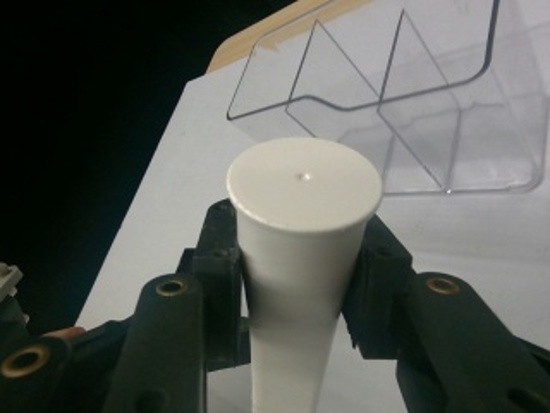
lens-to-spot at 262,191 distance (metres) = 0.07
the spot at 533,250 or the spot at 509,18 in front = spot at 509,18
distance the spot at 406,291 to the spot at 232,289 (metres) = 0.03
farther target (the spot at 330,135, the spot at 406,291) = spot at 330,135
